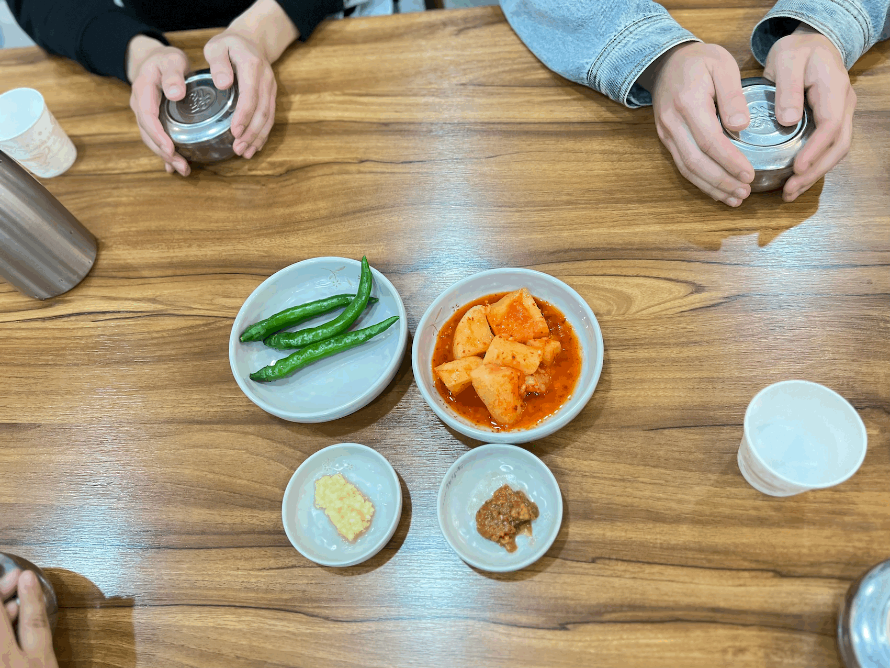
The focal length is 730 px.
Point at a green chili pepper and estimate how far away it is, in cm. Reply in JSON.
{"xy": [319, 351], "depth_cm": 53.0}
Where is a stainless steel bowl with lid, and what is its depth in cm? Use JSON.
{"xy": [769, 135], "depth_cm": 52.9}
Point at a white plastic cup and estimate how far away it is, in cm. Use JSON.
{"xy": [800, 439], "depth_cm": 45.2}
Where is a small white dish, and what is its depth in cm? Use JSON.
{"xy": [489, 288], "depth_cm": 53.2}
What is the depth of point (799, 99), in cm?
52.4
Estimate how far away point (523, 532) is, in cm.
46.6
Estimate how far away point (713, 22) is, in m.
0.633
